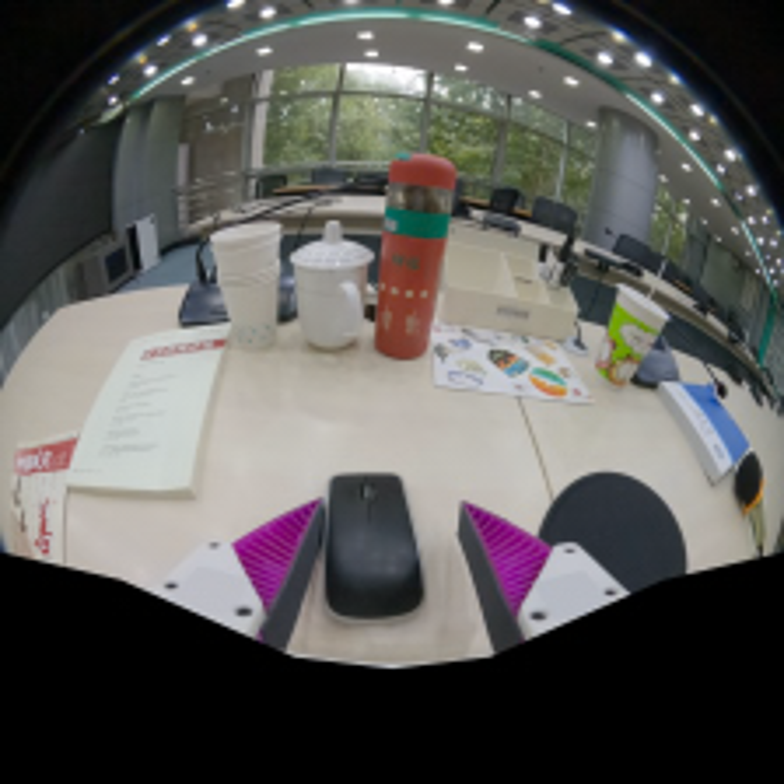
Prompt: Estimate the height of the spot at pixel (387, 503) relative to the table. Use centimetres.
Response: 2.8 cm

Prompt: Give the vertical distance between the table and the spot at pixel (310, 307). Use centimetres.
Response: 5.8 cm

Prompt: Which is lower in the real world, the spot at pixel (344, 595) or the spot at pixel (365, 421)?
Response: The spot at pixel (365, 421)

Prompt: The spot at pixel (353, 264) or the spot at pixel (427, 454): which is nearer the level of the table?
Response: The spot at pixel (427, 454)

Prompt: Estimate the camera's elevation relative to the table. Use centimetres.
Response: 20.3 cm

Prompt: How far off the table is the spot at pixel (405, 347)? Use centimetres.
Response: 1.9 cm

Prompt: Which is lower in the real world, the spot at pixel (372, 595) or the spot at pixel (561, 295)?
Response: The spot at pixel (372, 595)

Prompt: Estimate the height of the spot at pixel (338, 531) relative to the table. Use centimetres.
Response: 3.2 cm

